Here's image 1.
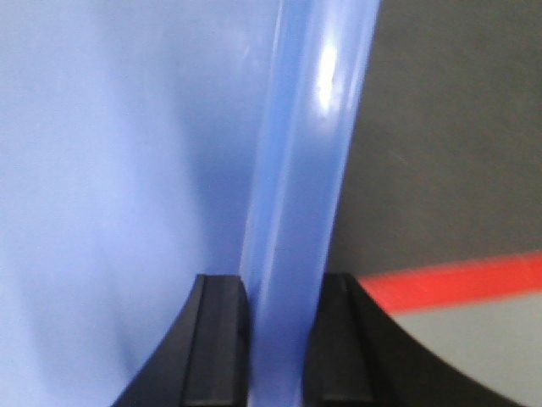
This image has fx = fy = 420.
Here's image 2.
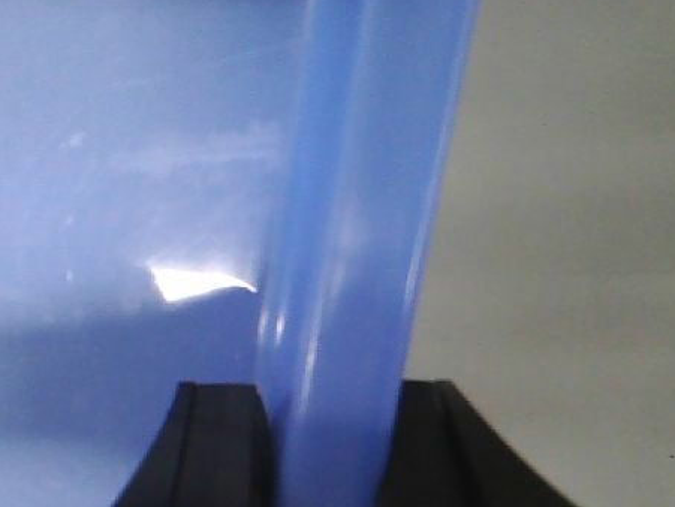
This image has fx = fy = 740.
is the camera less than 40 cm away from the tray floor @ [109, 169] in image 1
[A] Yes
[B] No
A
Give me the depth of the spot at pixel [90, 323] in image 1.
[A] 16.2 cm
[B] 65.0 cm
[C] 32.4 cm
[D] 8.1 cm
A
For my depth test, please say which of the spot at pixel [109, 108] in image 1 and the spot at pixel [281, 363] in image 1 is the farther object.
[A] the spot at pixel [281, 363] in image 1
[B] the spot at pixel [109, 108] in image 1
B
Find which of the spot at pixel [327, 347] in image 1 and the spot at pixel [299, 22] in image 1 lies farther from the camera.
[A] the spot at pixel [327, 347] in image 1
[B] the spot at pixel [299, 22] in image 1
B
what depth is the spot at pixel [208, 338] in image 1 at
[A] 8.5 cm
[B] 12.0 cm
A
